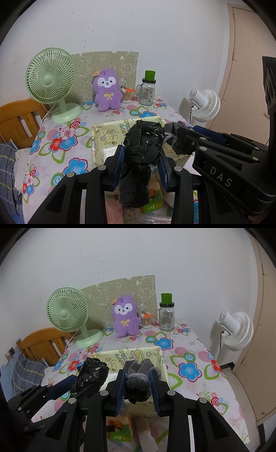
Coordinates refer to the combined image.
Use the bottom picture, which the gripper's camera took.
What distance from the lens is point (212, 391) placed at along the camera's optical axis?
0.230 metres

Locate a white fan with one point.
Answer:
[236, 330]

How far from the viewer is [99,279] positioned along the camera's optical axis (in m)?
0.479

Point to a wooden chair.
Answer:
(41, 341)

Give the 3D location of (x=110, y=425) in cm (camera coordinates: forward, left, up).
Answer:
(16.8, 5.5, -16.4)

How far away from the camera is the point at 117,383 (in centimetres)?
9.3

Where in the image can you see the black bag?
(93,376)

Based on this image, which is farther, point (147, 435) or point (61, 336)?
point (61, 336)

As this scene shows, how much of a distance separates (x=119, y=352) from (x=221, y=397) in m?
0.326

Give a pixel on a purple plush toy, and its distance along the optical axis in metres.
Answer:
[125, 315], 0.498 metres

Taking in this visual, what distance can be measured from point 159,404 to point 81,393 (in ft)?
0.280

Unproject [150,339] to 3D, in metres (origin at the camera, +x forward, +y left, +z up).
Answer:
(0.485, -0.061, 0.030)

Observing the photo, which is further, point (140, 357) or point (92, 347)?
point (92, 347)

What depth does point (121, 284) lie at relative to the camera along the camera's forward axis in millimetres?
507

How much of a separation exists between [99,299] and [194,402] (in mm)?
634

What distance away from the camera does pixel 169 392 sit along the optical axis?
0.255 feet

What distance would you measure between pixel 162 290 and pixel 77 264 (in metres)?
0.526

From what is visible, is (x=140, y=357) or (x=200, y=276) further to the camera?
(x=200, y=276)

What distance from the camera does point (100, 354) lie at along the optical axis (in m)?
0.287

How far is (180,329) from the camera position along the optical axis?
0.526m

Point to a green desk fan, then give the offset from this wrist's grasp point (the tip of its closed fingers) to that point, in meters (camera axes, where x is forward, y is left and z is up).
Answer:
(68, 315), offset (0.236, 0.287, 0.162)

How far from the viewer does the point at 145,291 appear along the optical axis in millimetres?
538

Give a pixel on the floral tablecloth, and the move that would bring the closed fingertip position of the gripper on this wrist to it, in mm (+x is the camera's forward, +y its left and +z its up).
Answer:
(186,371), offset (182, -159, -45)
